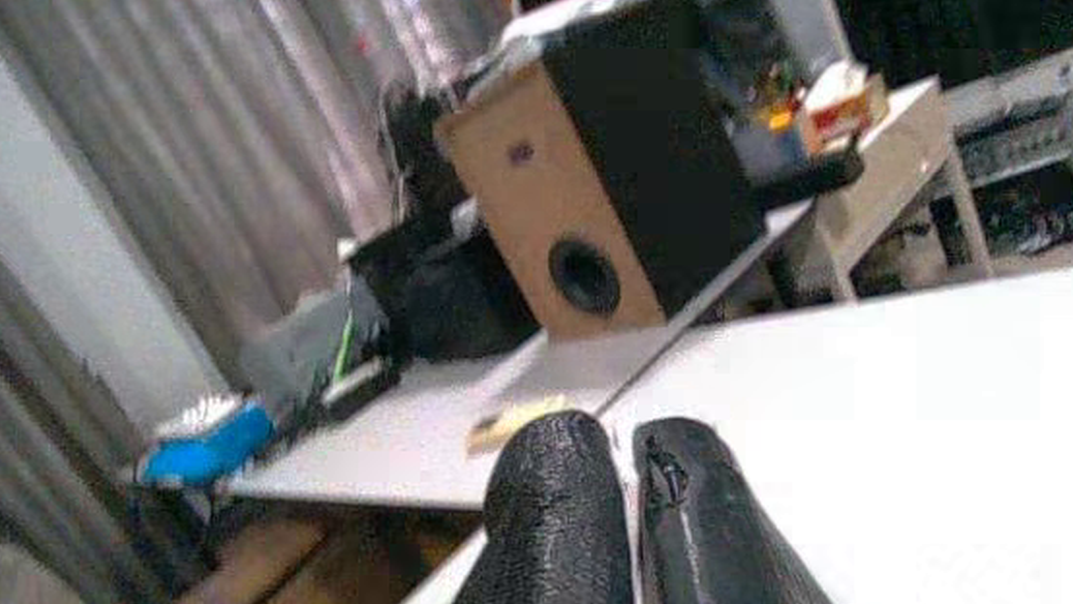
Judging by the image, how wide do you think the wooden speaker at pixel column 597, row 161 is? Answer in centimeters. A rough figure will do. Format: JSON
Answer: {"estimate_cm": 31}
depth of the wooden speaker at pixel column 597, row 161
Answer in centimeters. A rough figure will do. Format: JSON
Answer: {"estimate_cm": 84}
